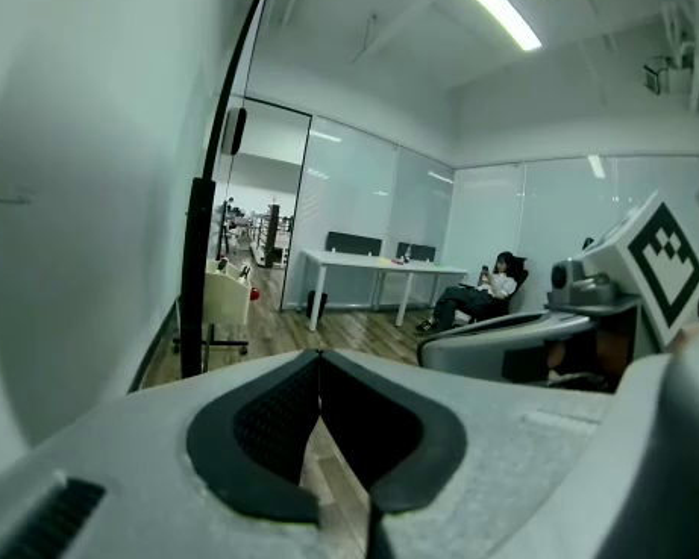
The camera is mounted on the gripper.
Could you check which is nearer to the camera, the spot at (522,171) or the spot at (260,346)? From the camera's viewpoint, the closer of the spot at (522,171) and the spot at (260,346) is the spot at (260,346).
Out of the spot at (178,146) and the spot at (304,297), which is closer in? Of the two, the spot at (178,146) and the spot at (304,297), the one nearest the camera is the spot at (178,146).
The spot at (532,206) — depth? From the viewpoint of this photo, the spot at (532,206) is 8.6ft away.
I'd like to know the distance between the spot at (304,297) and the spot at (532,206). The distance separating the spot at (304,297) and the spot at (532,206) is roughly 10.8ft.
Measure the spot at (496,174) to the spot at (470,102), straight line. Between the spot at (496,174) and the spot at (470,102), the distance is 4.7ft.
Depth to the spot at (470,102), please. The estimated depth of the spot at (470,102) from the camera is 9.9ft.
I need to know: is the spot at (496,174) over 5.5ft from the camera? yep
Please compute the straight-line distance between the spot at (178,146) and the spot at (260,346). In the real scene, the spot at (178,146) and the spot at (260,346) are separated by 5.8ft, point to point.
